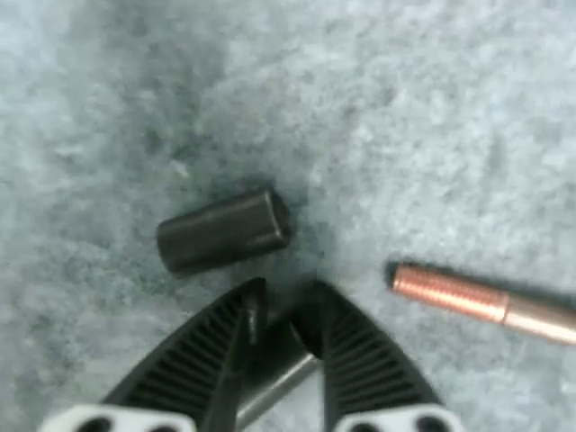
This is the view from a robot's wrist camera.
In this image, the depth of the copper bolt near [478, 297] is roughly 5 in.
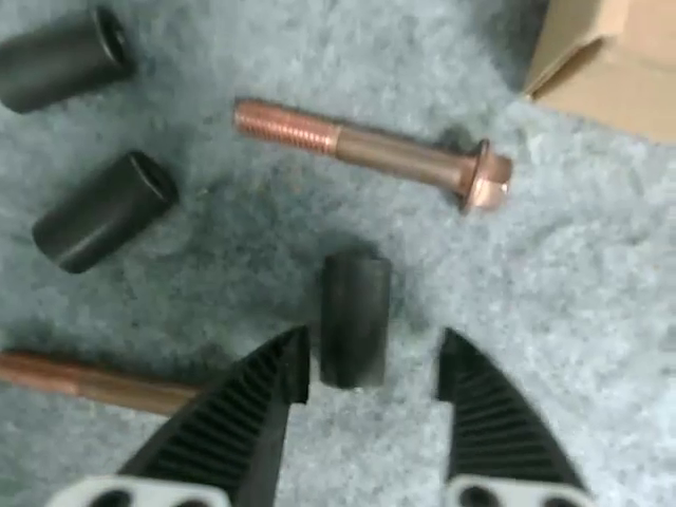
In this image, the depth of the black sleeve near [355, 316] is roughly 5 in.
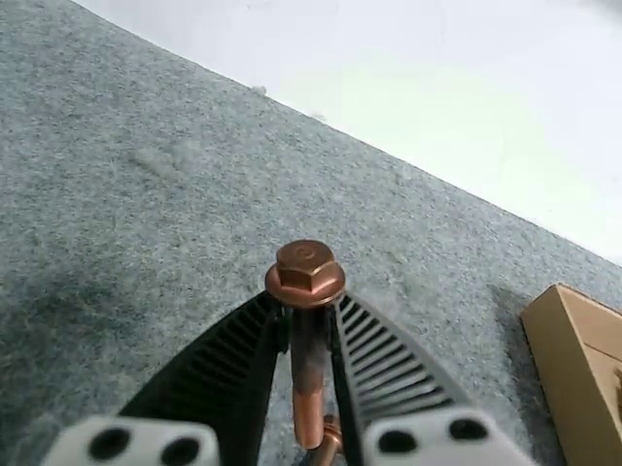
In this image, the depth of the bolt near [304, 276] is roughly 4 in.
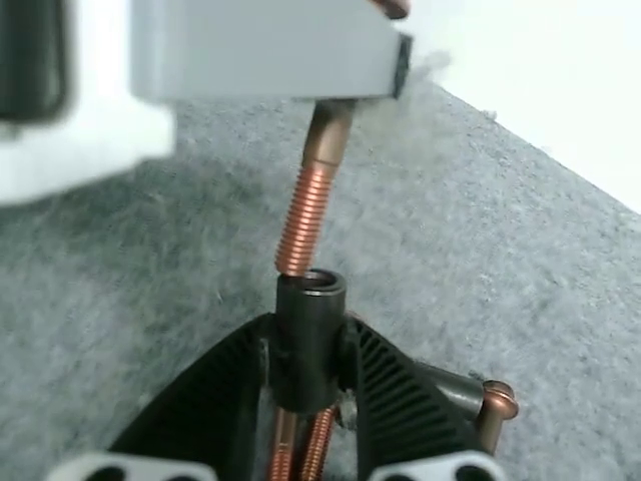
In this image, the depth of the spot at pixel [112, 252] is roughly 8 in.
